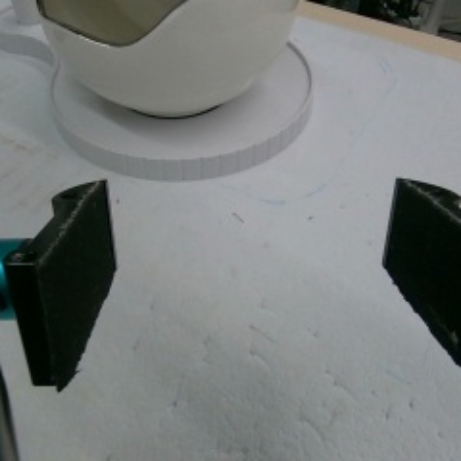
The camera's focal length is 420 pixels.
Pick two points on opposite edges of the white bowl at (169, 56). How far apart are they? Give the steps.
True size ≈ 10.7 cm
Edges: (60, 58), (273, 58)
Size in the image = 273 − 60 = 213 px
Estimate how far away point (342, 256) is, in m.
0.193
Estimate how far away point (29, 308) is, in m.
0.074
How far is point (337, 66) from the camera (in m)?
0.299
